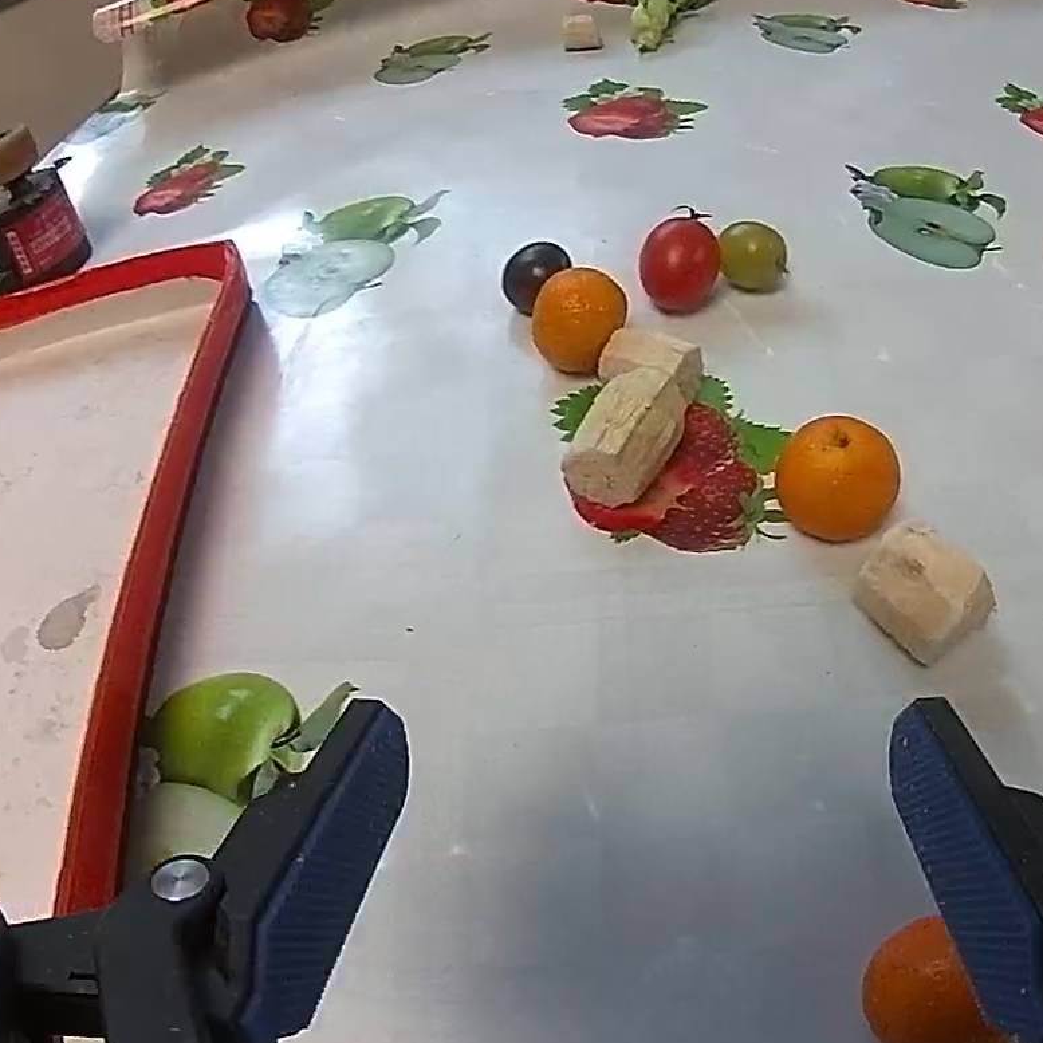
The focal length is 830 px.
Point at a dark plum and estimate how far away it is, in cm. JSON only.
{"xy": [532, 272], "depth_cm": 29.1}
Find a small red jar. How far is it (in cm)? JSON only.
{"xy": [34, 233], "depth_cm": 33.2}
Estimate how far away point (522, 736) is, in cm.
19.8
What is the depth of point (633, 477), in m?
0.231
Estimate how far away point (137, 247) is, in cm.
37.2
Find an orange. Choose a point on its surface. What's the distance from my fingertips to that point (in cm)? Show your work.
Where the fingertips would meet: pixel (644, 710), depth ≈ 13.1 cm
Orange: pixel (835, 480), depth ≈ 21.6 cm
Forward = object depth − fingertip depth = 21.6 − 13.1 = 8.5 cm
Right of the fingertips ≈ 5.1 cm
Down from the fingertips ≈ -3.9 cm
Distance = √(forward² + right² + down²) = √(8.5² + 5.1² + (-3.9)²) = 10.7 cm
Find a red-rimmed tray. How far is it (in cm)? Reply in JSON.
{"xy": [191, 418], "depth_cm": 24.9}
